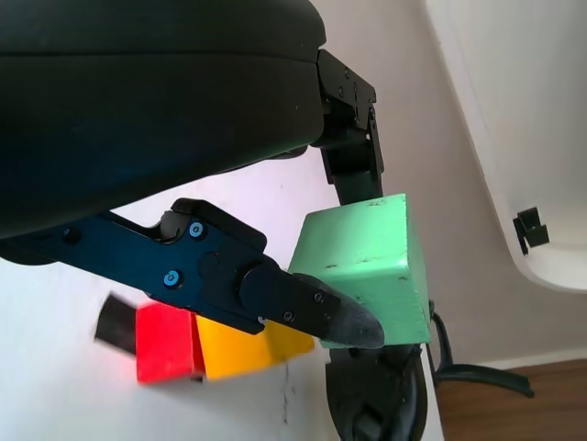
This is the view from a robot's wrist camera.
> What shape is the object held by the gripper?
It is shaped like a cube.
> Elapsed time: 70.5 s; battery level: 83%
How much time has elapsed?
70.5 s
> How far back from the lens is point 190,389 (centimeters)? Round it. Leave out the unit.
23
> what is distance of the yellow block near 240,346 to the camera
(Unit: centimeters) Round it. Leave out the unit.
18
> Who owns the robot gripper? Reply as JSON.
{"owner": null, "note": "can't tell from the photo"}
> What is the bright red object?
It is a red block.
